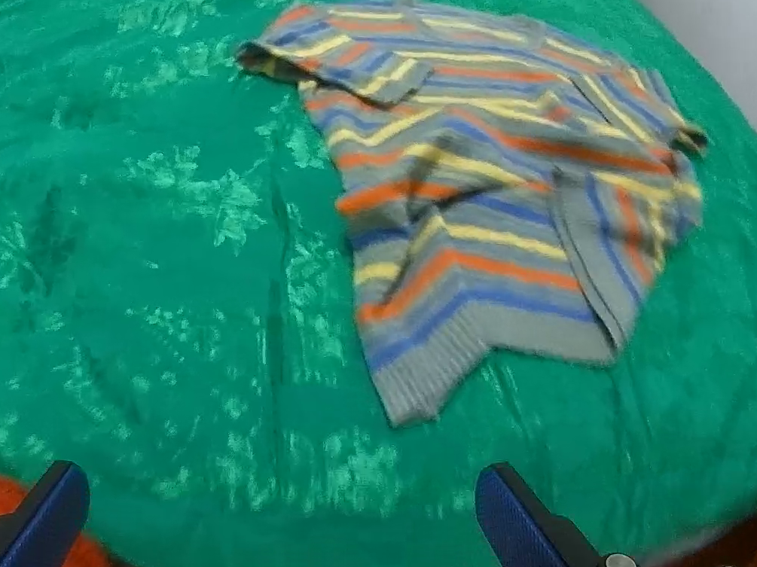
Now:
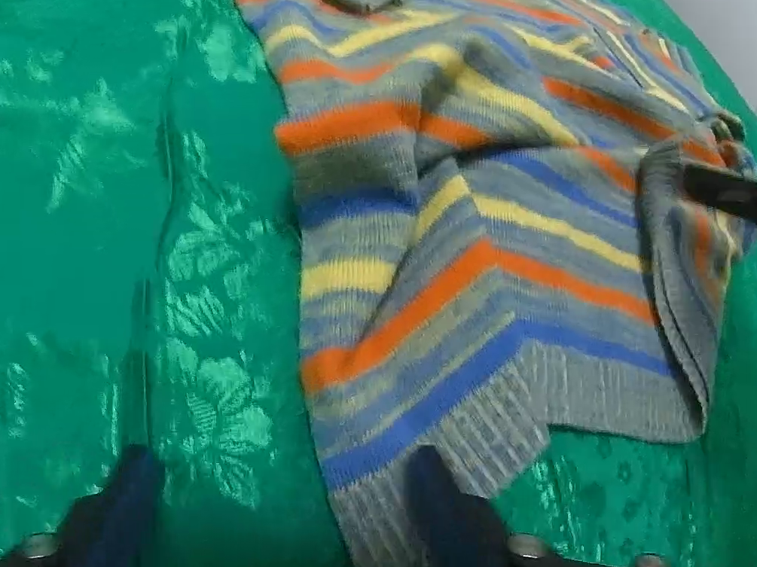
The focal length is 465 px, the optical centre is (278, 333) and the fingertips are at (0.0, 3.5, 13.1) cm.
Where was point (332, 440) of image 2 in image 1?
[371, 348]
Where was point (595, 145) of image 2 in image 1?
[544, 178]
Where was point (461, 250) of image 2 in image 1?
[437, 256]
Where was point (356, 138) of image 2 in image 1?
[375, 204]
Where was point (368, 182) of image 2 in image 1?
[384, 225]
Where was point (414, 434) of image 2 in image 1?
[412, 345]
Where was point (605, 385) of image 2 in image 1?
[535, 326]
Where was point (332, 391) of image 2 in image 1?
[370, 325]
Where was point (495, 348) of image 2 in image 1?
[454, 304]
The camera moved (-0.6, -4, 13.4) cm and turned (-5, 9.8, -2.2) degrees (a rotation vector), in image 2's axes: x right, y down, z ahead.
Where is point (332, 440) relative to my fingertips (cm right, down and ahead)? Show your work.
Match in image 1: (371, 348)
Lens distortion: small
With the camera's turn undone = (371, 348) rotated by (5, -9.8, 2.2) degrees = (290, 309)
Parallax in y = 309 - 440 = -131 px
Pixels from centre = 309 - 333 = -24 px
Depth = (focal length × move down - pixels from centre × move ahead) / parallax = (465 × (-4) - (-24) × 13.4) / (-131) = (-1860 - (-321.6)) / (-131) = -1538.4 / (-131) = 11.7 cm
Right of the camera = (x - centre x) × depth / focal length = (332 - 278) × 11.7 / 465 = 1.4 cm
Down from the camera = (y - centre y) × depth / focal length = (440 - 333) × 11.7 / 465 = 2.7 cm
Offset = (right, down, depth) - fingertips = (1.4, 2.7, 11.7) - (0.0, 3.5, 13.1) = (1.4, -0.8, -1.4) cm
Between the fingers? maybe
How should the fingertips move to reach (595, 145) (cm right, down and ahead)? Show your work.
Match in image 1: (544, 178)
Lens distortion: too large to triangulate
Estimated depth ≈ 17.1 cm
Right of the camera ≈ 15.2 cm
Down from the camera ≈ -9.0 cm
Offset = (right, down, depth) - fingertips = (15.2, -9.0, 17.1) - (0.0, 3.5, 13.1) = (15.2, -12.5, 4.0) cm
Between the fingers? no
